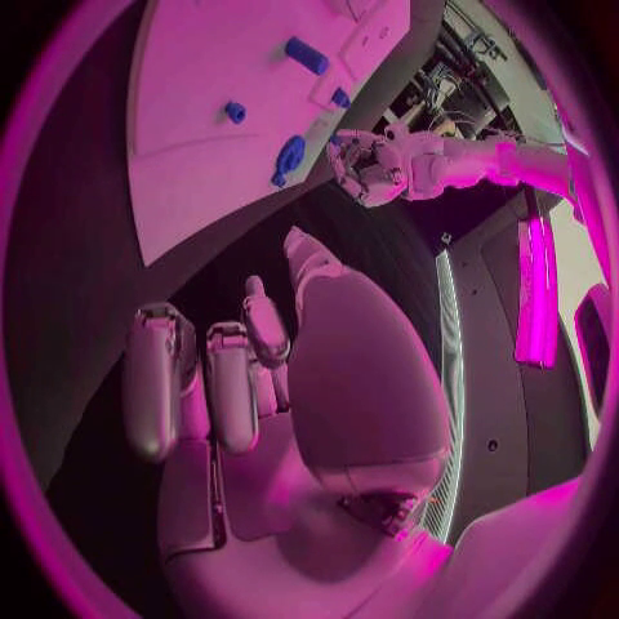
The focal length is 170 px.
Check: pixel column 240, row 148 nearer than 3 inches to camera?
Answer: no
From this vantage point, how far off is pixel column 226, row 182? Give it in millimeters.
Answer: approx. 185 millimeters
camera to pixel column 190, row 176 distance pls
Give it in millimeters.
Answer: approx. 128 millimeters
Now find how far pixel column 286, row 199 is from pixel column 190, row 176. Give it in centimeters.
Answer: approx. 33.7 centimeters
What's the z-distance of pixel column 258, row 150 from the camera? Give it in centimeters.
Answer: approx. 18.7 centimeters
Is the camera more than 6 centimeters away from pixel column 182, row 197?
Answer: yes
